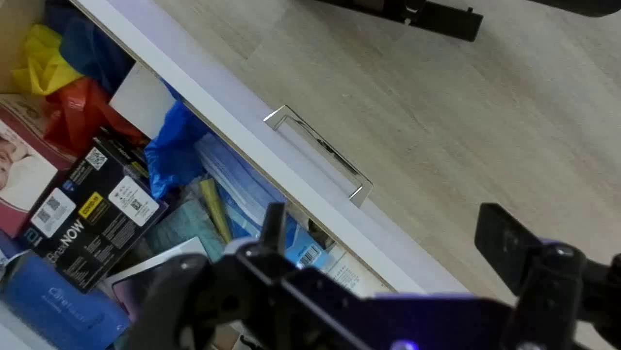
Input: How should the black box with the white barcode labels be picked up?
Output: Grip it by opposite edges and lift gently.
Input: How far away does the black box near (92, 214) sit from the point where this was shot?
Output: 16.1 in
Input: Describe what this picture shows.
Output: A view from above shows a white drawer pulled out over a light wood-look floor, filled with boxes, packets and crumpled colourful items, with dark gripper parts in the foreground.
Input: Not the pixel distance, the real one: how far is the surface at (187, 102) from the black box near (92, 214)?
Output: 7.4 in
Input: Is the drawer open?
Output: Yes, the drawer is open.
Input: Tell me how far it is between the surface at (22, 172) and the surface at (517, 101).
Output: 45.2 in
